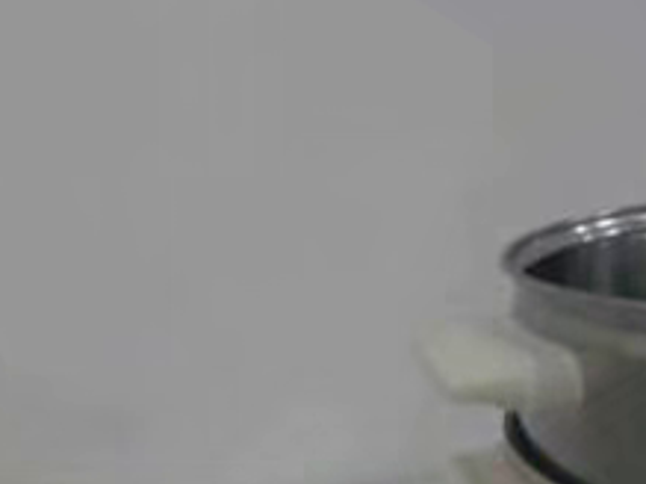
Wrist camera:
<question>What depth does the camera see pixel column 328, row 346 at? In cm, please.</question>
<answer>69.6 centimetres</answer>
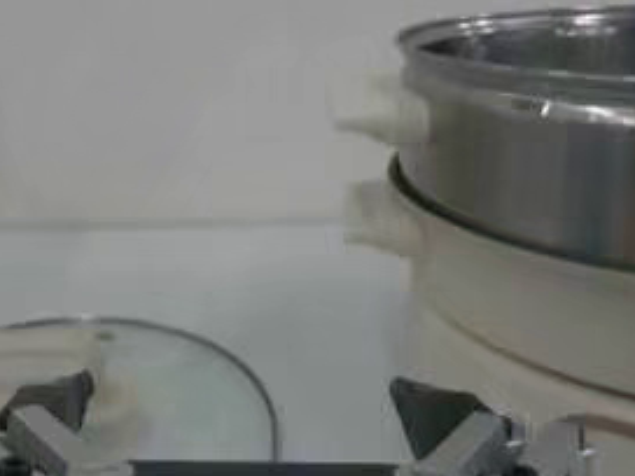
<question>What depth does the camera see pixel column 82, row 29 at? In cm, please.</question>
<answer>65.8 centimetres</answer>
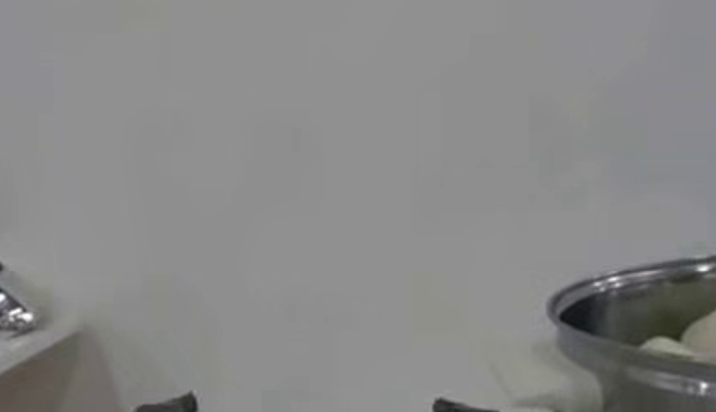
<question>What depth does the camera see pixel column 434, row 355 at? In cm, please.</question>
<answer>67.4 centimetres</answer>
